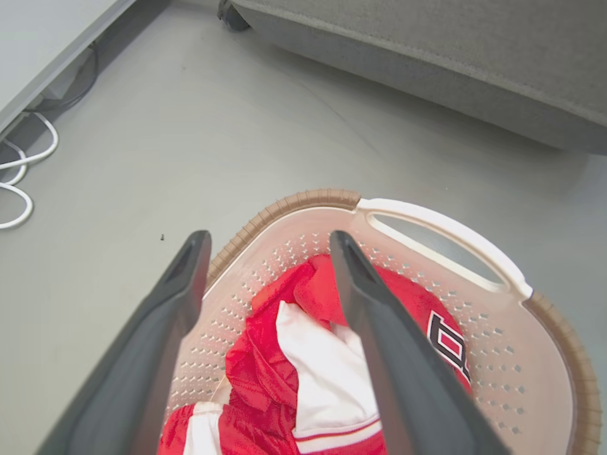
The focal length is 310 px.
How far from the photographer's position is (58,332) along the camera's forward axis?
0.363 metres

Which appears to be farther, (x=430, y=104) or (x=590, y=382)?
(x=430, y=104)

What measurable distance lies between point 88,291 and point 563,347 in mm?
470

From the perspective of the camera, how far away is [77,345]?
0.356m

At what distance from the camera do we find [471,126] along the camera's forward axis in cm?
43.6

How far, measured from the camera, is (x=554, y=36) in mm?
237

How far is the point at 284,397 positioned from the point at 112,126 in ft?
1.609

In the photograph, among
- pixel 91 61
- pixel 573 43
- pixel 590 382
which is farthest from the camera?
pixel 91 61

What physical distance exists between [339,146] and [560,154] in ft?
0.929

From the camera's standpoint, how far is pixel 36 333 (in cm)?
36.4

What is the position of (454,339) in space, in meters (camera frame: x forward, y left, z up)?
(0.259, -0.121, -0.090)

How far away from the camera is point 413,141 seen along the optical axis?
43.3cm

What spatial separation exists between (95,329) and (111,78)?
1.451ft

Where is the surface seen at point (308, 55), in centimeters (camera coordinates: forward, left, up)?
(41.6, -0.7, 23.6)

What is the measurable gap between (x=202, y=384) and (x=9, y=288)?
0.343 metres

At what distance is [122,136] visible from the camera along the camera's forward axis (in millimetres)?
474

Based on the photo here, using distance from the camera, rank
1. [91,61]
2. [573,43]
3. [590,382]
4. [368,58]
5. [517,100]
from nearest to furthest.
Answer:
[590,382], [573,43], [517,100], [368,58], [91,61]

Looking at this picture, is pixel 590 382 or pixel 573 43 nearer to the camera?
pixel 590 382

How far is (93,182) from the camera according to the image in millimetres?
444

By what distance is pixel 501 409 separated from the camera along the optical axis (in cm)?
21.9

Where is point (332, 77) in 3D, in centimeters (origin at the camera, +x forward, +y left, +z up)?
(48.7, -4.7, 23.9)

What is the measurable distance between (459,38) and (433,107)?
7.17 inches

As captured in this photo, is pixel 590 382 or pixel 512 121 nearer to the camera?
pixel 590 382
